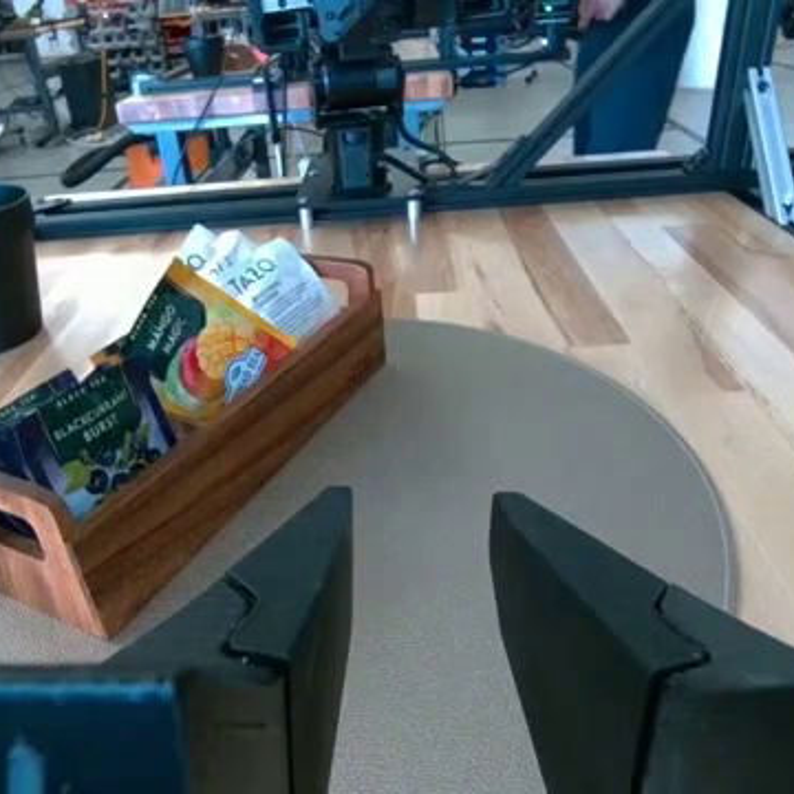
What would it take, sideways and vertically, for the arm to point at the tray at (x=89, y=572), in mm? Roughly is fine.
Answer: left: 116 millimetres, then down: 95 millimetres
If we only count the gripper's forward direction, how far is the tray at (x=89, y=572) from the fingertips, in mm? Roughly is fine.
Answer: about 132 millimetres
